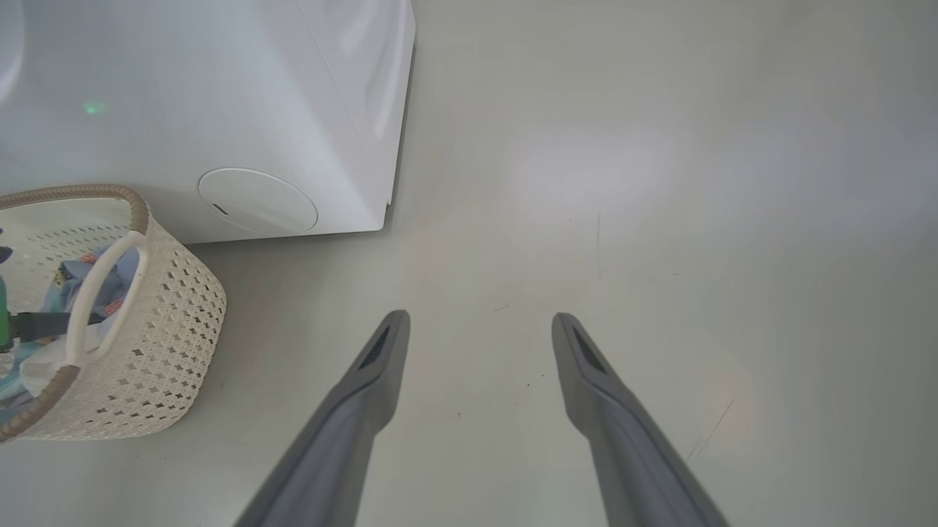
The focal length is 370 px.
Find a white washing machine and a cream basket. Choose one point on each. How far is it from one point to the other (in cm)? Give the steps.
White washing machine: pixel (216, 103), depth ≈ 24.2 cm
Cream basket: pixel (122, 390), depth ≈ 26.7 cm
Difference across the image ≈ 22.5 cm
Depth difference = 26.7 - 24.2 = 2.5 cm
Distance = √(difference across the image² + depth difference²) = √(22.5² + 2.5²) = 22.6 cm
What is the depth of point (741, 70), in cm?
44.3
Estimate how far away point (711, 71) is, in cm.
44.9
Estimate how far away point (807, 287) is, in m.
0.31
